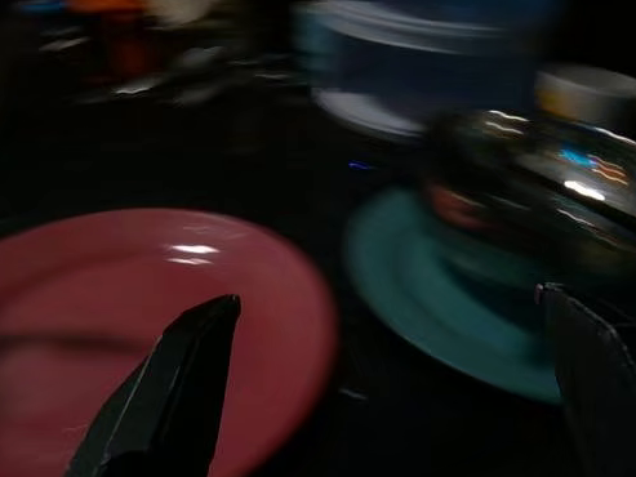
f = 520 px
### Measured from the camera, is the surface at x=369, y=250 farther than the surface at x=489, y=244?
yes

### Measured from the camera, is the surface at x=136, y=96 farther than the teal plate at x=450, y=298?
yes

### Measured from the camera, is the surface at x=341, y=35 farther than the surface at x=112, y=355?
yes

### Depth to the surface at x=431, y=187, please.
roughly 300 mm

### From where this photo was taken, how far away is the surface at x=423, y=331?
roughly 269 mm

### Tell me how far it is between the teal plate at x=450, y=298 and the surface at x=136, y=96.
roughly 405 mm

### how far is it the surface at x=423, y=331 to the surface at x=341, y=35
roughly 371 mm

